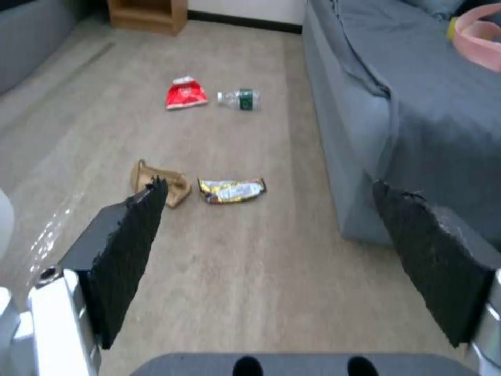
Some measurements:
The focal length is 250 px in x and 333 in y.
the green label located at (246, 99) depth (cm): 104.4
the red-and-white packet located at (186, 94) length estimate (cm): 15.1
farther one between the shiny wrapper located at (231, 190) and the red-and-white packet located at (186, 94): red-and-white packet
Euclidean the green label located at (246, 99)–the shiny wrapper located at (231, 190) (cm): 41.0
